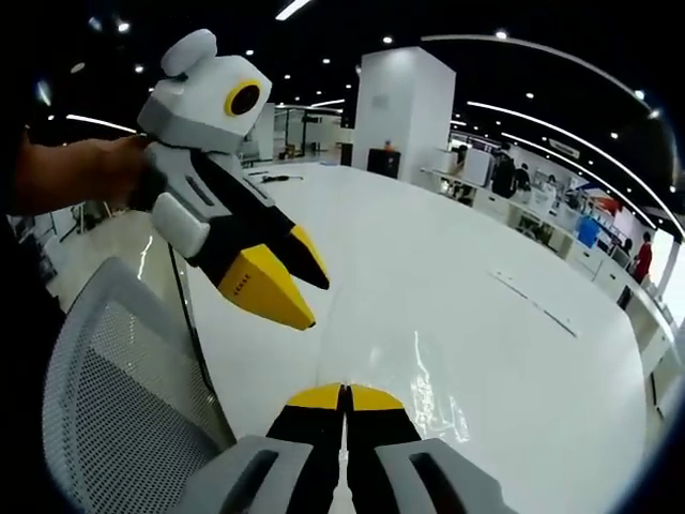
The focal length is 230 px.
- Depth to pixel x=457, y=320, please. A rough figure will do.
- 33cm
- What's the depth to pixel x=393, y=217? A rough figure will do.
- 69cm
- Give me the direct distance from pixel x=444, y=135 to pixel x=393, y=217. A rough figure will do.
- 267cm
